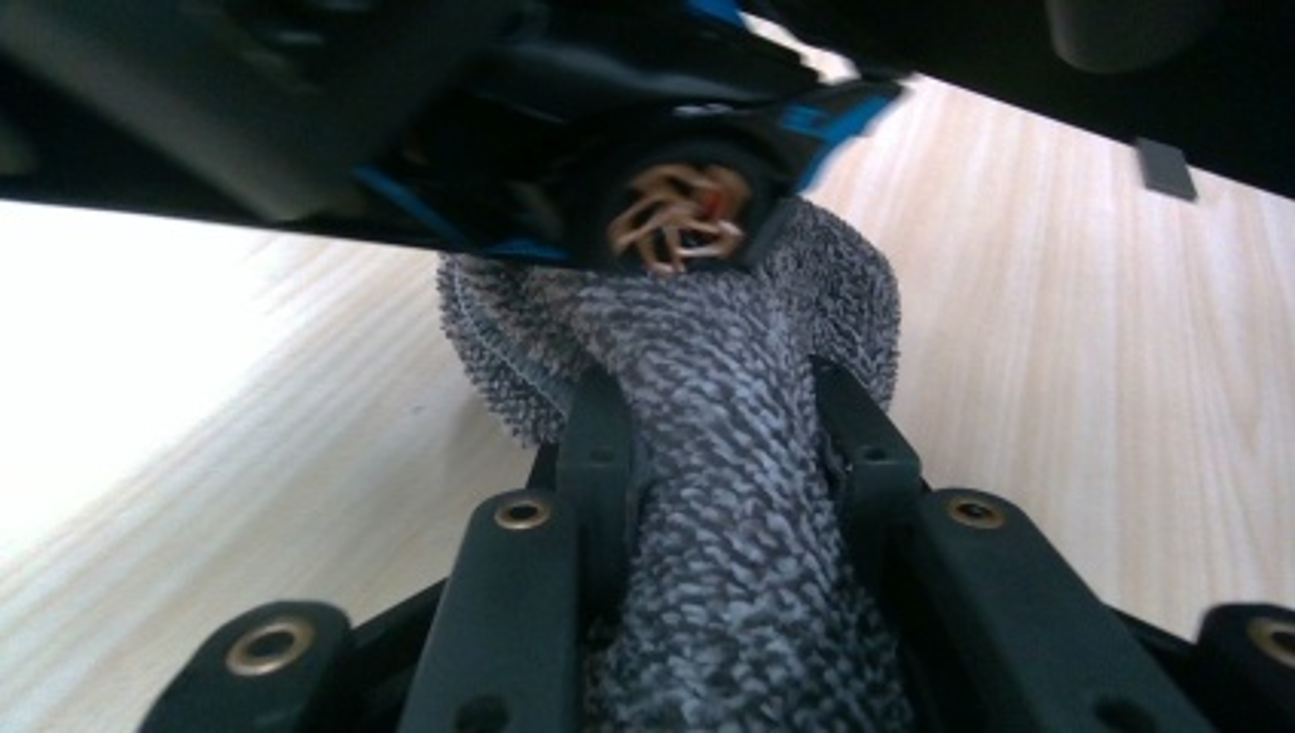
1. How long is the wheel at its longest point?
About 2.2 cm
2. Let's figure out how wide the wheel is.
About 1.5 cm
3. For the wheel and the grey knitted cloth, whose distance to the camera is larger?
The wheel
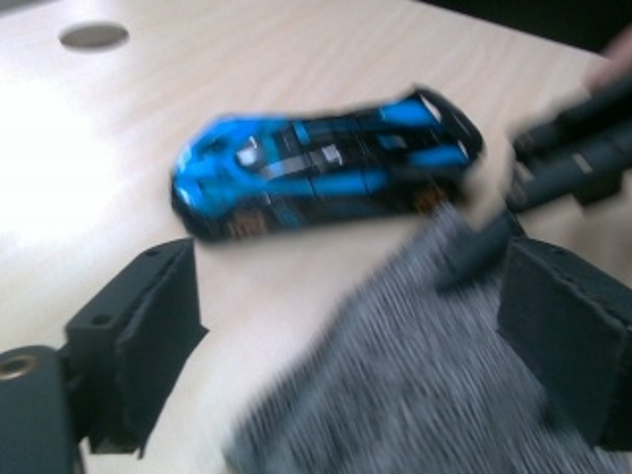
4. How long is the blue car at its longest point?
About 15.2 cm
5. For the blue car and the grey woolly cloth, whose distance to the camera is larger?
The blue car
